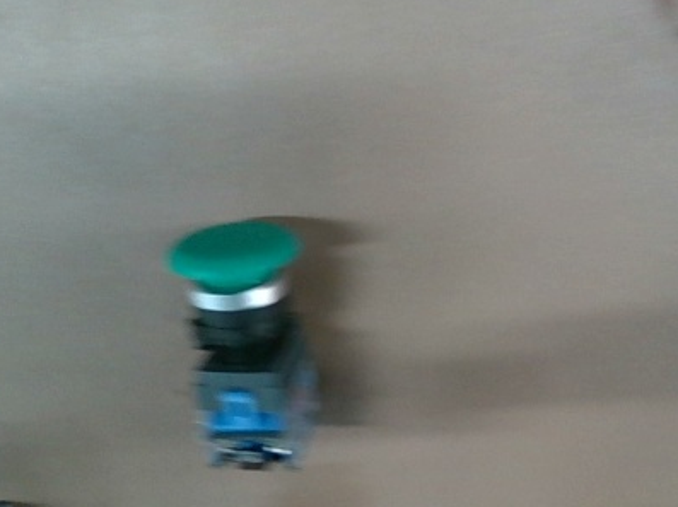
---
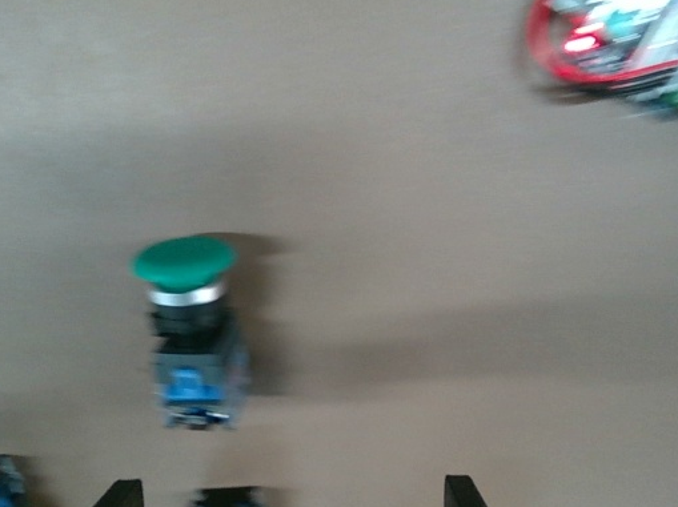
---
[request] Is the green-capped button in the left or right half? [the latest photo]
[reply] left
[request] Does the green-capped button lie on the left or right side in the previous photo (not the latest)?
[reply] left
